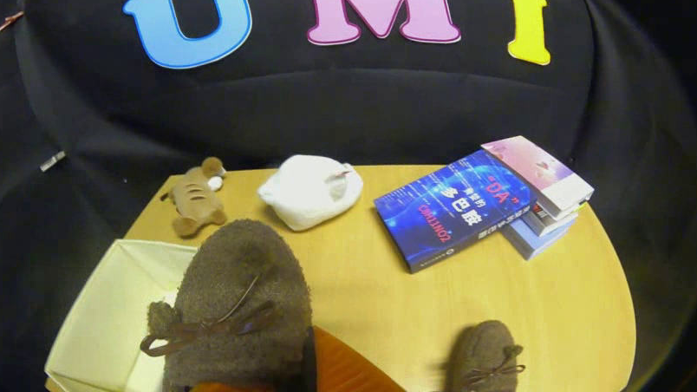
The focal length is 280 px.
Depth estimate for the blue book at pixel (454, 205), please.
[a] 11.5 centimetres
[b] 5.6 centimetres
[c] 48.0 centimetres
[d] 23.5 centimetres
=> [c]
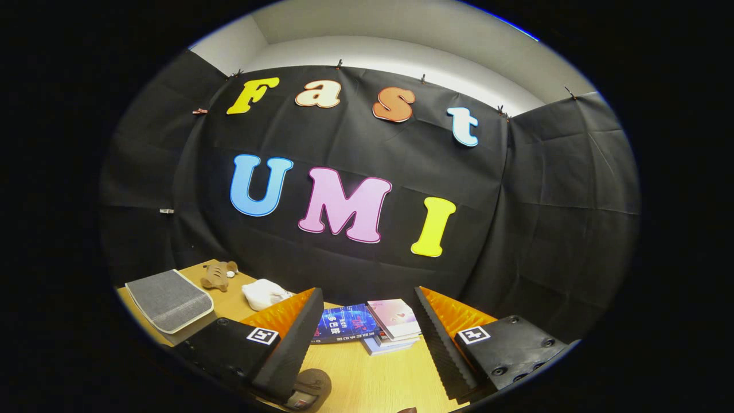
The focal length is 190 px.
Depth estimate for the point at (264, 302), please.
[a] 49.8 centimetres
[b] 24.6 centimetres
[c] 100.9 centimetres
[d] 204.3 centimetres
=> [a]
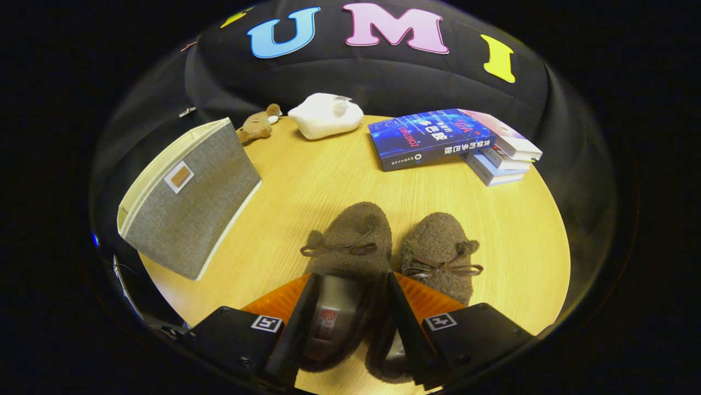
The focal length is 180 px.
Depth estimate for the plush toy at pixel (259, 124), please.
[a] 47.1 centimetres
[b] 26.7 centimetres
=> [a]
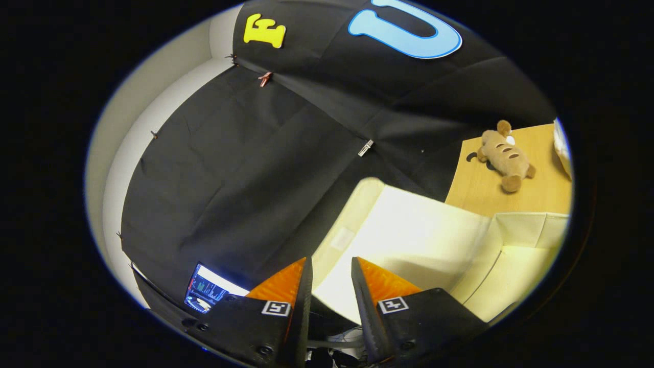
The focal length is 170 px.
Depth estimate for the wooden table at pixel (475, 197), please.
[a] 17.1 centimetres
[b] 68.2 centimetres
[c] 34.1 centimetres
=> [c]
